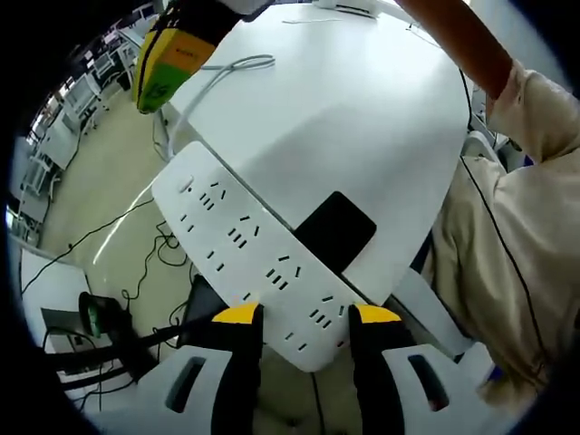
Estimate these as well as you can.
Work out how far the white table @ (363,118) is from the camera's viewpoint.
Close to 202 mm.

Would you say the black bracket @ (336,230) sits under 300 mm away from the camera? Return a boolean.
true

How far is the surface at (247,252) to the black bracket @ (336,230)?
That's roughly 72 mm.

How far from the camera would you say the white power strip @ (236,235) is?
Approximately 137 mm.

